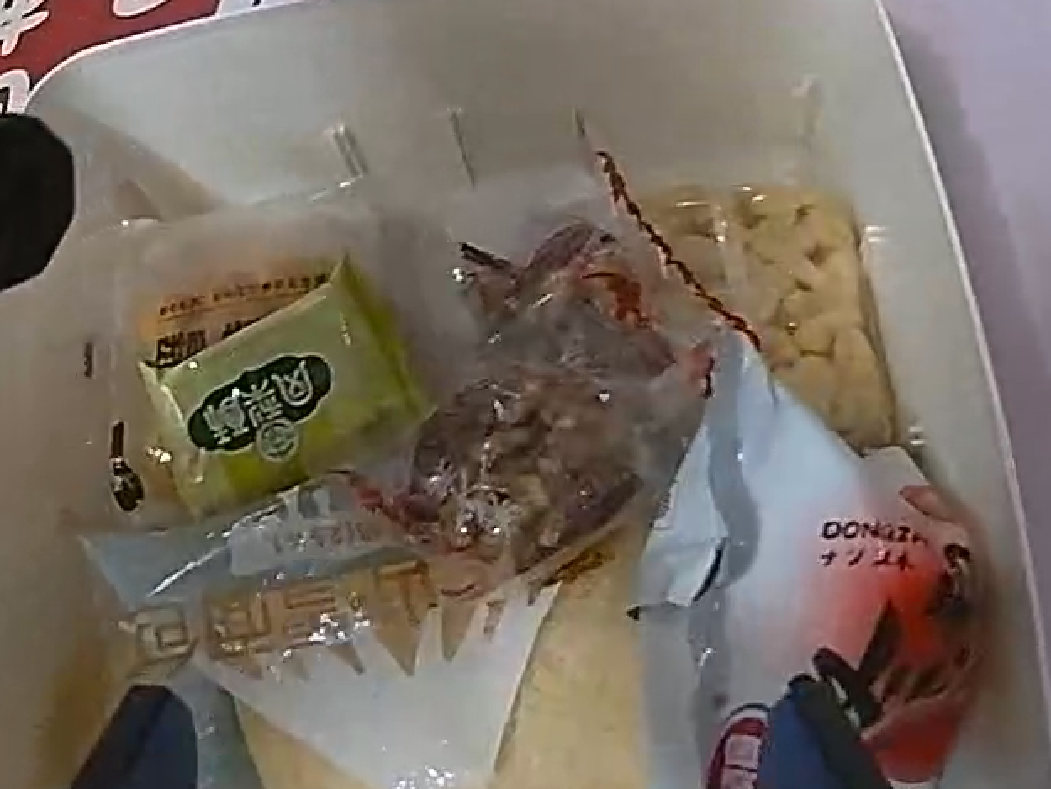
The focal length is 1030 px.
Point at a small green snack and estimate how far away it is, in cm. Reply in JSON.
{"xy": [283, 401], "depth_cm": 24.5}
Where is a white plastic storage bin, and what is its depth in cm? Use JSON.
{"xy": [740, 59], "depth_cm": 28.3}
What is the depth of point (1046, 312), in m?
0.28
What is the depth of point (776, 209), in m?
0.28
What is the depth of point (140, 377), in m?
0.27
